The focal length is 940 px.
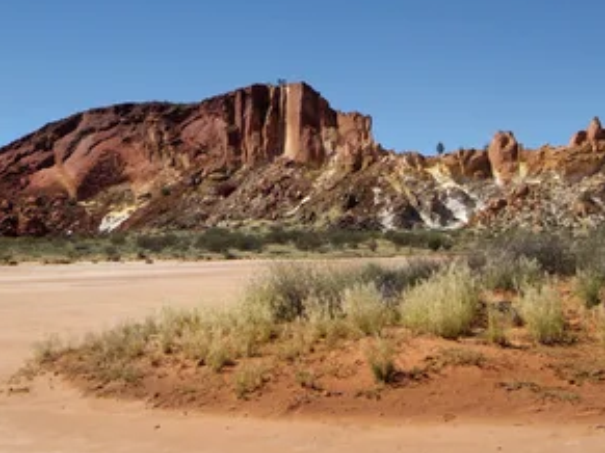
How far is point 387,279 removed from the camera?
44.2 feet

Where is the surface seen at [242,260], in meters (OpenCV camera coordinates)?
(-3.03, 1.74, 48.20)

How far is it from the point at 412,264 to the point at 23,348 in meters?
6.18

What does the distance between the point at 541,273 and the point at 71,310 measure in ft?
38.0

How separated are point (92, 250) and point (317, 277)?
1964 inches

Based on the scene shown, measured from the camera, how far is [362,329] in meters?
11.1

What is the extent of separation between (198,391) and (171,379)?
25.0 inches

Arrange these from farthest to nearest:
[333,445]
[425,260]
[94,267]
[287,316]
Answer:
[94,267], [425,260], [287,316], [333,445]

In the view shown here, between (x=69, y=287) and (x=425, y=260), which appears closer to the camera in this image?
(x=425, y=260)

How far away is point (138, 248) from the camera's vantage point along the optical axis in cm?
6175

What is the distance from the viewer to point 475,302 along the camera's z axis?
11.4 metres

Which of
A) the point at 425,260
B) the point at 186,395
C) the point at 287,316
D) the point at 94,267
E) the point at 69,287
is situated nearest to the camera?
the point at 186,395

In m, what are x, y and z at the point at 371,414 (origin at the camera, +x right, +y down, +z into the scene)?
(0.66, 1.78, 8.94)

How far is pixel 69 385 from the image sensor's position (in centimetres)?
1117

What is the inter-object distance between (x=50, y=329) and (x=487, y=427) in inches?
436

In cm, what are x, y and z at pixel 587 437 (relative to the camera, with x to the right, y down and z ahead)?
(242, 179, 787)

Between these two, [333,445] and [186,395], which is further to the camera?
[186,395]

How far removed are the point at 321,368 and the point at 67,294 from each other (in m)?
17.4

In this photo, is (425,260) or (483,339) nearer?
(483,339)

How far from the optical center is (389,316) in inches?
444

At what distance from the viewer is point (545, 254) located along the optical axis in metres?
14.2

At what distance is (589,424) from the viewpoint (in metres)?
8.29

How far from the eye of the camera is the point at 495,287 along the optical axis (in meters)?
13.1
